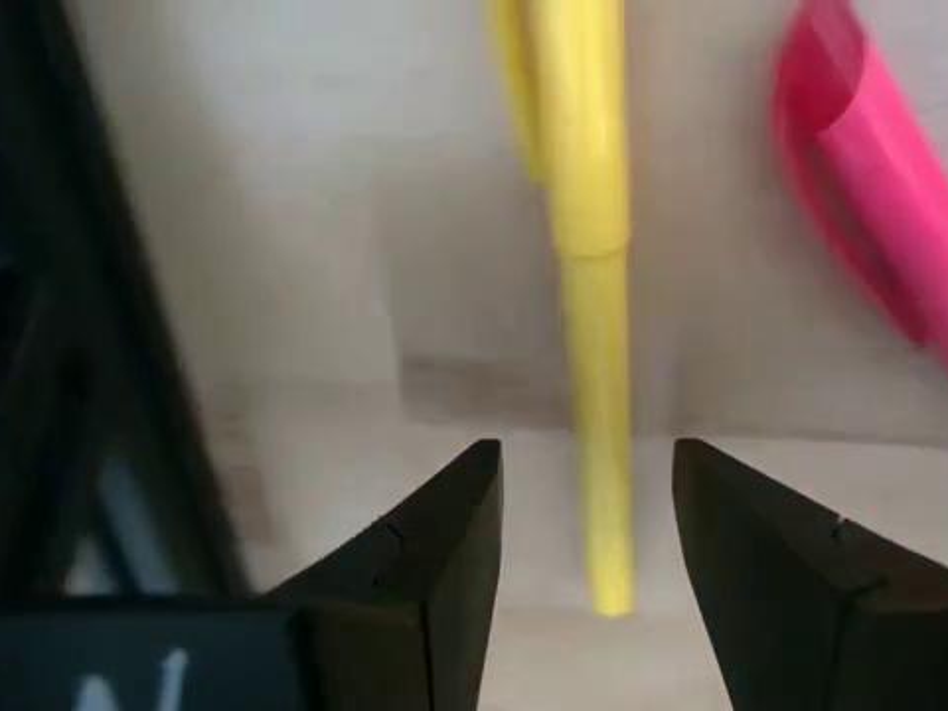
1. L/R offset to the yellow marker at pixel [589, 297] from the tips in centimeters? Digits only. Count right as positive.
-0.2
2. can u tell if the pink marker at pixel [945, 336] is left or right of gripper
right
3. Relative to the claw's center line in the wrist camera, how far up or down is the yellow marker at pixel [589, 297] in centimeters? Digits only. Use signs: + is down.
-3.2
